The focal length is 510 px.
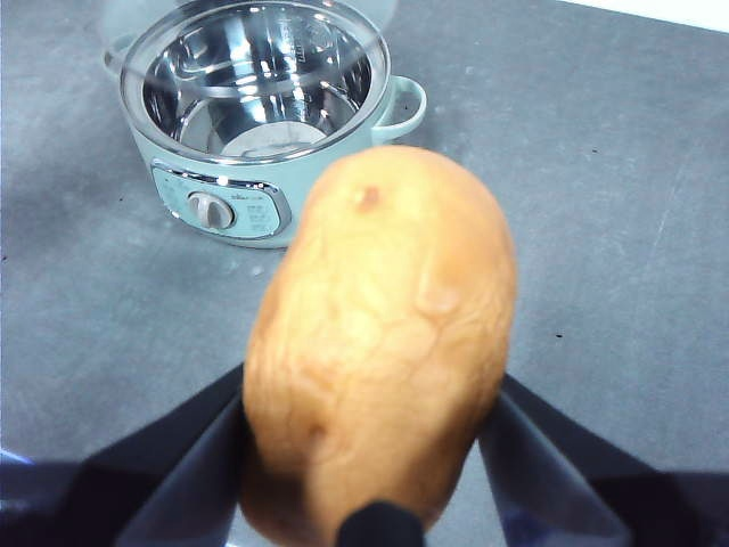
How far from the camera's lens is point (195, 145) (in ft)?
1.76

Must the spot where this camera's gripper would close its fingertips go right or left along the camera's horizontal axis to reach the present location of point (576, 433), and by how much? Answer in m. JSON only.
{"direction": "right", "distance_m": 0.037}

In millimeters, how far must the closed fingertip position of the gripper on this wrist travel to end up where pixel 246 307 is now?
369

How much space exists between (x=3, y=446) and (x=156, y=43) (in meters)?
0.38

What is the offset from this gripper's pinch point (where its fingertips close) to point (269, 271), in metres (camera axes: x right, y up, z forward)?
(-0.103, 0.026, 0.371)

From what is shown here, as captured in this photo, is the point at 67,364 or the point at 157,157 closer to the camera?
the point at 157,157

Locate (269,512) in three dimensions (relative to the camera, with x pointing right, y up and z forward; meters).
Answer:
(-0.020, -0.046, 0.098)

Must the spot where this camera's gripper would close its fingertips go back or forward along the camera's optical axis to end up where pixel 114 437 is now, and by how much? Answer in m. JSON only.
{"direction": "forward", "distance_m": 0.286}

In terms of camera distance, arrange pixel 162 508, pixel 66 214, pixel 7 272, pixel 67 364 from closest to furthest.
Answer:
pixel 162 508 < pixel 67 364 < pixel 7 272 < pixel 66 214

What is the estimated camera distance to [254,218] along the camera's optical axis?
1.444 ft

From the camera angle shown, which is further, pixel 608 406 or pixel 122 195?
pixel 122 195

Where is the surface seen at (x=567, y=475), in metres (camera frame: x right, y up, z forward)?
(0.031, -0.033, 0.083)

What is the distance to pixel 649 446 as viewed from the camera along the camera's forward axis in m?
0.42

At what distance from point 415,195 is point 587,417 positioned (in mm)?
403

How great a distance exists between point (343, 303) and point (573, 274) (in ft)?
1.52

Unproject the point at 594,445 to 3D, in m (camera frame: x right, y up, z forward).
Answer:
(0.039, -0.031, 0.091)

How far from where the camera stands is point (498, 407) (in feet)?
0.36

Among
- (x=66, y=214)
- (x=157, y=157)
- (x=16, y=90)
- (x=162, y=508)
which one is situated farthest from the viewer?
(x=16, y=90)

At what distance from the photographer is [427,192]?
0.09m

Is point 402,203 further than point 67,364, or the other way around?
point 67,364

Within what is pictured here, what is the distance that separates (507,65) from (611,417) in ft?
1.49

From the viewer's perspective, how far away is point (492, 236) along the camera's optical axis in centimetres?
9.6

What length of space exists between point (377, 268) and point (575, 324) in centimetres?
43.4

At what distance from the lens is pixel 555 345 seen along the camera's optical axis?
0.47 m

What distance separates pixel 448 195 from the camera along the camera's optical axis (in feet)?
0.31

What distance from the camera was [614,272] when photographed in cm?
50.5

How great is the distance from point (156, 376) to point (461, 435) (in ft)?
1.35
